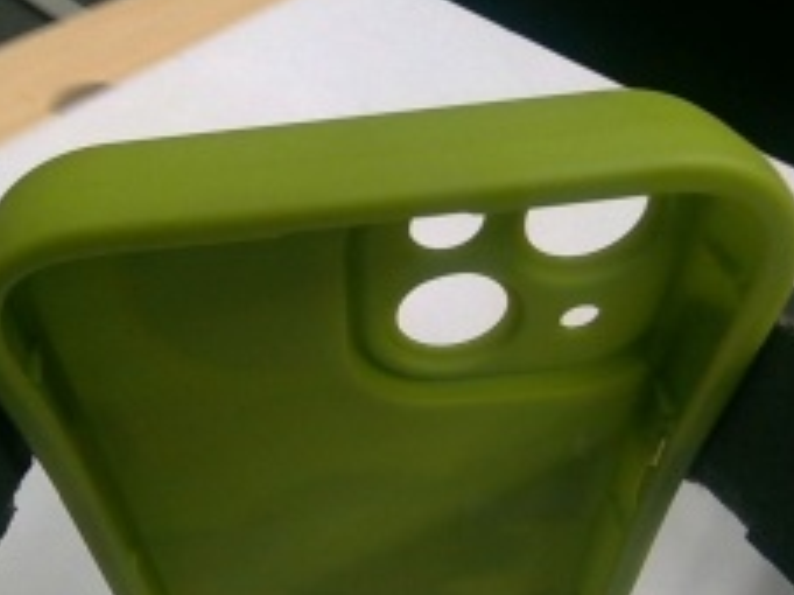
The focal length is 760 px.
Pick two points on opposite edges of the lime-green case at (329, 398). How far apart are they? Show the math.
Actual size ~ 7.3 cm
Edges: (23, 428), (748, 359)
Size in pixels = sqrt((748 - 23)**2 + (428 - 359)**2) = 728 px
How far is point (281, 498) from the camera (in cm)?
9.6
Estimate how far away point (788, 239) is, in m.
0.07
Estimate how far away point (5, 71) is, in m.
0.46
